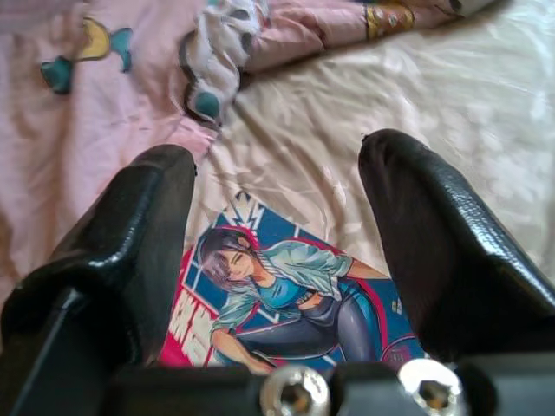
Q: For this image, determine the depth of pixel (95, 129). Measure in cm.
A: Roughly 32.1 cm.
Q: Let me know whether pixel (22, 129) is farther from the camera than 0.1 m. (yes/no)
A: Yes.
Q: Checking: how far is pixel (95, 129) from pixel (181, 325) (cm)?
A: Roughly 19.7 cm.
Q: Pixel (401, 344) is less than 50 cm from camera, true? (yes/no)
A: Yes.
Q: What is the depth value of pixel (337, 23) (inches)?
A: Roughly 17.0 in.
